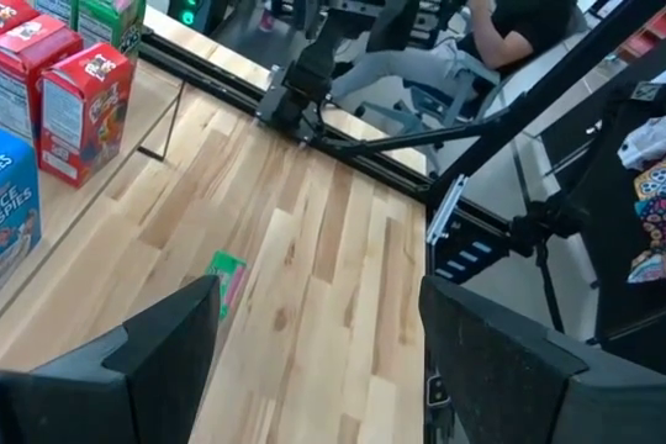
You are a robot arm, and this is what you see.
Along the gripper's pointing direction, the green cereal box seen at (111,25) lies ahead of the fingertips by 0.355 meters.
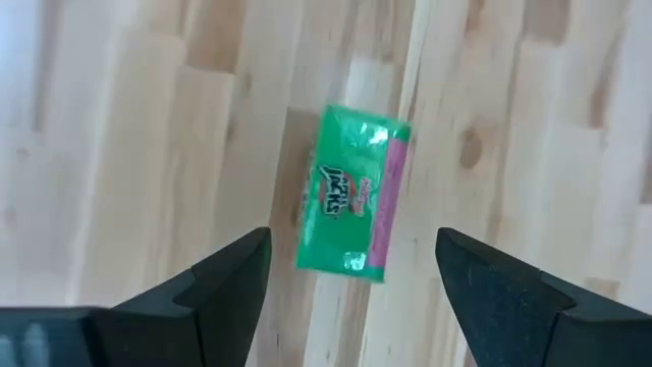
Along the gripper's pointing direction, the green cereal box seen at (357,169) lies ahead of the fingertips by 0.036 meters.
